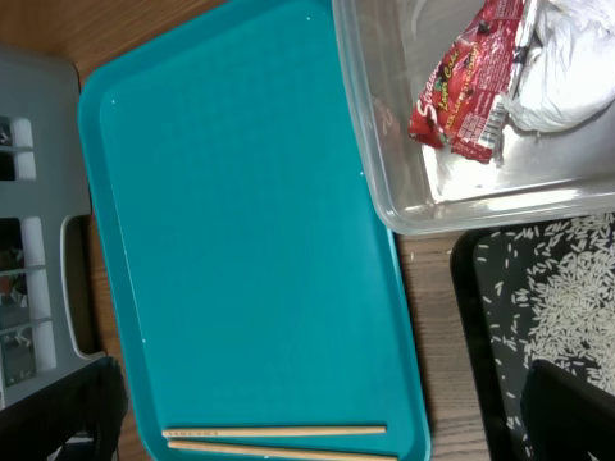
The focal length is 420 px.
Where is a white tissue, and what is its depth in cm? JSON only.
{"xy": [579, 69], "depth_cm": 22.4}
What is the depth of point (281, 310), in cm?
36.4
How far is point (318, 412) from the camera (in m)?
0.356
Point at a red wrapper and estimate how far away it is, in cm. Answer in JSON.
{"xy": [458, 115], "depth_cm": 27.1}
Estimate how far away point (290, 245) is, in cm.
35.6
